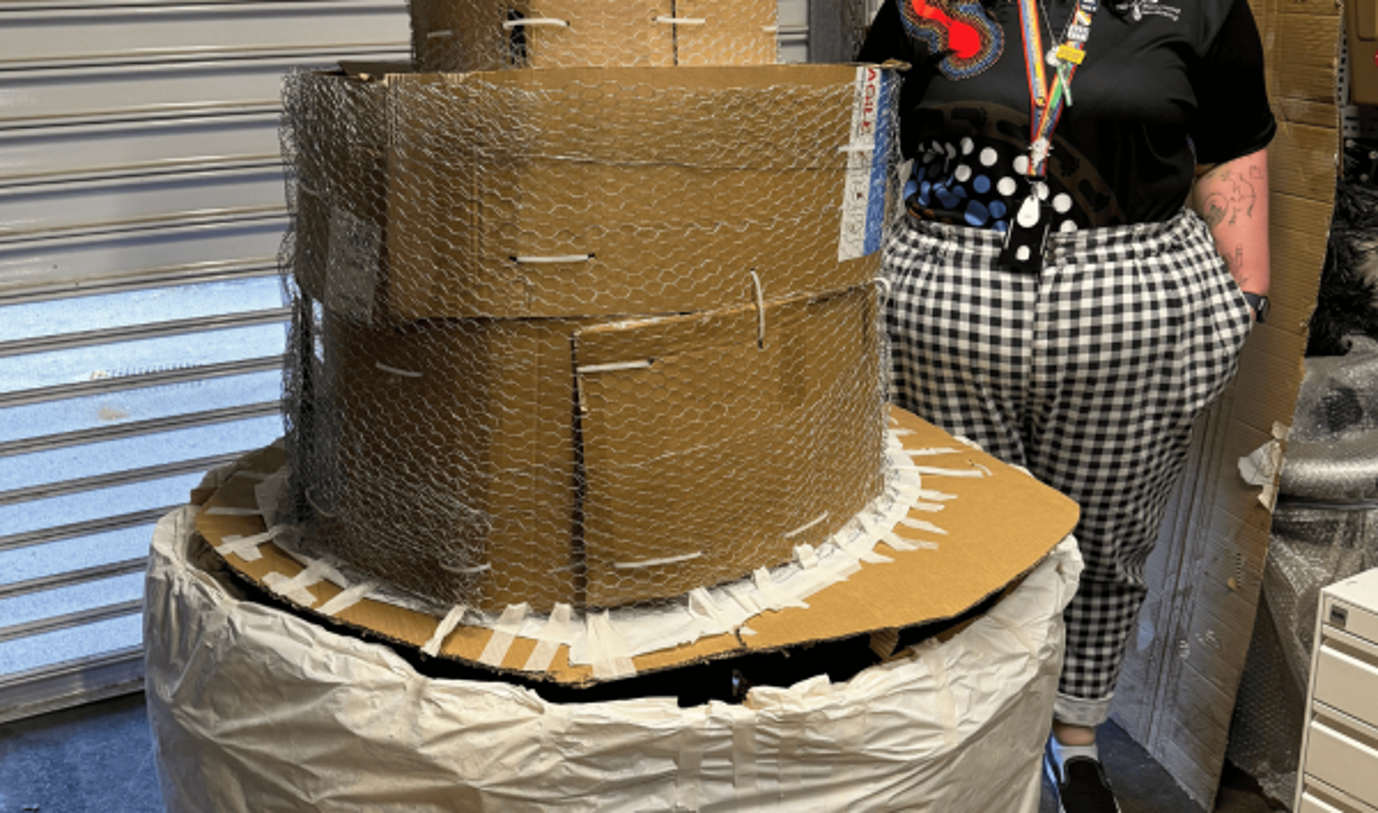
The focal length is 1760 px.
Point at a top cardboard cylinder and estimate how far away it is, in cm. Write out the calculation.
Location: (586, 189)
Edge pixels: (297, 198), (894, 180)
Span in the image = √((894 - 297)² + (198 - 180)²) = 597 px
True span ≈ 85.4 cm
Depth = focal length · true span / span in the image = 1760 · 85.4 / 597 = 251.8 cm
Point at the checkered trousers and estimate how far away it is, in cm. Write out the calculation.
Location: (1071, 389)
Edge pixels: (1053, 237), (1103, 719)
Span in the image = √((1103 - 1053)² + (719 - 237)²) = 485 px
True span ≈ 94.4 cm
Depth = focal length · true span / span in the image = 1760 · 94.4 / 485 = 342.6 cm
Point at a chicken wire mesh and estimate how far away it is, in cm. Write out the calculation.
Location: (584, 324)
Edge pixels: (290, 375), (878, 269)
Span in the image = √((878 - 290)² + (375 - 269)²) = 597 px
True span ≈ 87.7 cm
Depth = focal length · true span / span in the image = 1760 · 87.7 / 597 = 258.5 cm
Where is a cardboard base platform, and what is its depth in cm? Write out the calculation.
Location: (844, 609)
Edge pixels: (230, 568), (1071, 527)
Span in the image = √((1071 - 230)² + (568 - 527)²) = 842 px
True span ≈ 134.2 cm
Depth = focal length · true span / span in the image = 1760 · 134.2 / 842 = 280.5 cm
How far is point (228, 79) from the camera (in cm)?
424.6
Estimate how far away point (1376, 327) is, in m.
4.036
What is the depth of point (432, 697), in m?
2.494
